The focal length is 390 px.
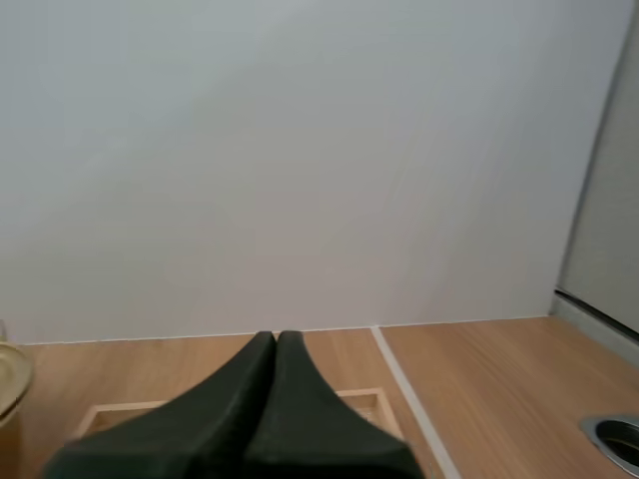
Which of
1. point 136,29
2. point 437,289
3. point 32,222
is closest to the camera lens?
point 136,29

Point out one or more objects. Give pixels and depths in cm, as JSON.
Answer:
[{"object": "wooden tray", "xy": [121, 411], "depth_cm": 32.5}, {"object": "round metal fitting", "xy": [619, 439], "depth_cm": 33.3}]

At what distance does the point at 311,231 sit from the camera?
18.39 inches

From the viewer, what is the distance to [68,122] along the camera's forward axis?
38.7 centimetres

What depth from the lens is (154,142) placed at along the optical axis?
0.405m

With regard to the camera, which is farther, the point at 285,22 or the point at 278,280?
the point at 278,280

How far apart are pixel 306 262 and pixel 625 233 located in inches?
14.67

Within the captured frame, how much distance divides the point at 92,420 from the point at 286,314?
0.798ft

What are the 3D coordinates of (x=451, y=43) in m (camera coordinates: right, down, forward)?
(0.138, -0.212, 0.407)

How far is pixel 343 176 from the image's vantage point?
0.447 meters

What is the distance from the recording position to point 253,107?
0.406 meters

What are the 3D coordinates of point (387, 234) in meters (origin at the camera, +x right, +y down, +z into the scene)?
(0.082, -0.012, 0.482)

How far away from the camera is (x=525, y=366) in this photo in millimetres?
425

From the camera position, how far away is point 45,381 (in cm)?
37.1

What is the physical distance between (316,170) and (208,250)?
0.521 ft

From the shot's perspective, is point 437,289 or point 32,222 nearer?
point 32,222

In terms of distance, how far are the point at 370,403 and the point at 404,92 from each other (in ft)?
1.056

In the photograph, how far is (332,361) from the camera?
421 mm
